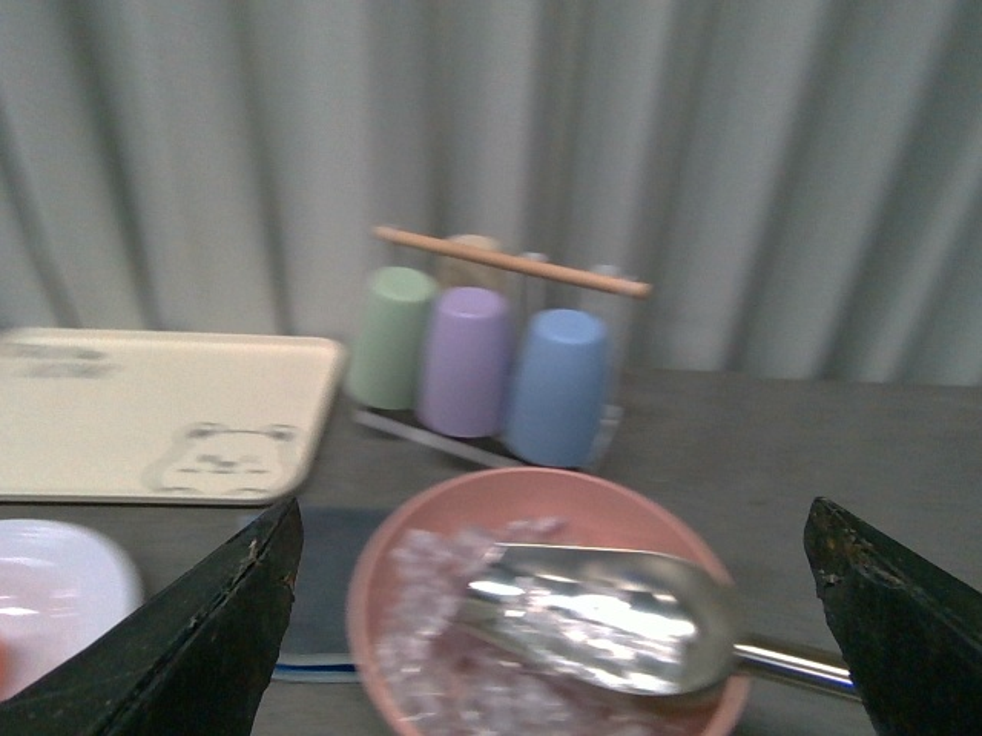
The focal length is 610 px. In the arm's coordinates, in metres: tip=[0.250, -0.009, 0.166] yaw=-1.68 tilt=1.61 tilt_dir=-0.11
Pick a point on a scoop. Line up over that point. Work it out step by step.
Scoop: pixel (635, 621)
Where the gripper would land: below the picture
Error right in the picture ≈ 0.074 m
Error up in the picture ≈ 0.139 m
Picture right, in the arm's axes = (cos(yaw), sin(yaw)) = (cos(-1.68), sin(-1.68)) = (-0.109, -0.994)
Picture up, in the arm's axes = (-sin(yaw), cos(yaw)) = (0.994, -0.109)
Move = error right · picture right + error up · picture up = 0.074 · (-0.109, -0.994) + 0.139 · (0.994, -0.109) = (0.130, -0.089) m
Target = tip + move = (0.250, -0.009) + (0.130, -0.089) = (0.380, -0.098) m
Distance to move = √(0.130² + (-0.089)²) = 0.158 m
Lined up before the move (within 0.02 m)? 0.158 ≥ 0.02, so no
